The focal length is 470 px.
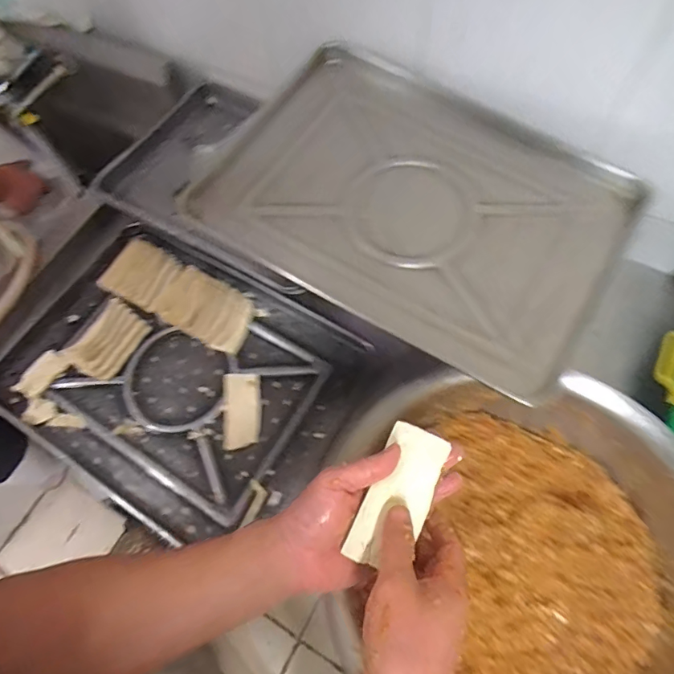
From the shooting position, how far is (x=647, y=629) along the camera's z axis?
23.63 inches

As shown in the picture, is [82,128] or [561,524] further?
[82,128]

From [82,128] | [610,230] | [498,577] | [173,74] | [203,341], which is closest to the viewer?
[498,577]

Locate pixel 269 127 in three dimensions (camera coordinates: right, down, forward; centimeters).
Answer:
(-11.0, -34.3, 75.6)

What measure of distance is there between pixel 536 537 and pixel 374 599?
14.05 inches

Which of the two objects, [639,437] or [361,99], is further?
[361,99]

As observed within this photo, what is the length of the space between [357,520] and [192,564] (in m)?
0.143

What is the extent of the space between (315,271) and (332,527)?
1.252 feet

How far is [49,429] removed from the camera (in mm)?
777

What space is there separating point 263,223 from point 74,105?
756 millimetres

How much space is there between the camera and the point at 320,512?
1.341 feet

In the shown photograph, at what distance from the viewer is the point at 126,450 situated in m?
0.769

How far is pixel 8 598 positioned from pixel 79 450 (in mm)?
442

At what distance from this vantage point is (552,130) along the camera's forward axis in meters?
0.723

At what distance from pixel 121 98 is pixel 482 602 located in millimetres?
1177

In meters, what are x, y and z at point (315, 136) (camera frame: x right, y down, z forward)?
(-0.036, -0.328, 0.757)

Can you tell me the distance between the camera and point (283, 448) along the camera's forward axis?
0.762m

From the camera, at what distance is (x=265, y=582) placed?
39.9 centimetres

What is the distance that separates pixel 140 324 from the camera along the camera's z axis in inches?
33.43

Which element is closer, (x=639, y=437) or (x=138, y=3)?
(x=639, y=437)

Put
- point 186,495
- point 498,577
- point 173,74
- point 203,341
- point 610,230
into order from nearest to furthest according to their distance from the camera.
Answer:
point 498,577 → point 610,230 → point 186,495 → point 203,341 → point 173,74

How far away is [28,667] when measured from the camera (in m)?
0.344

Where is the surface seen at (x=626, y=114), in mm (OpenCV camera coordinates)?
(411, -317, 665)
